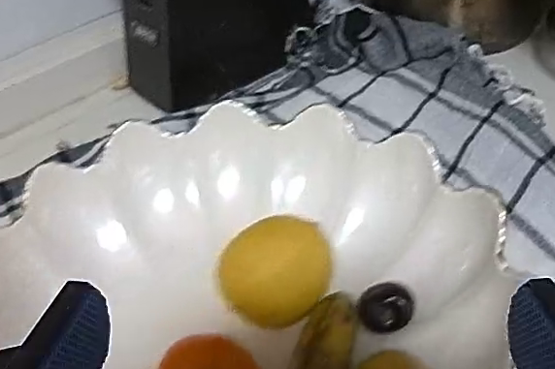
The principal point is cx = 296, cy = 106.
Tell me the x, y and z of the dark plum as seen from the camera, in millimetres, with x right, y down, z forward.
(40, 92, 286)
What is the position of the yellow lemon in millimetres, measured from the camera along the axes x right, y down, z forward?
(-15, 71, 284)
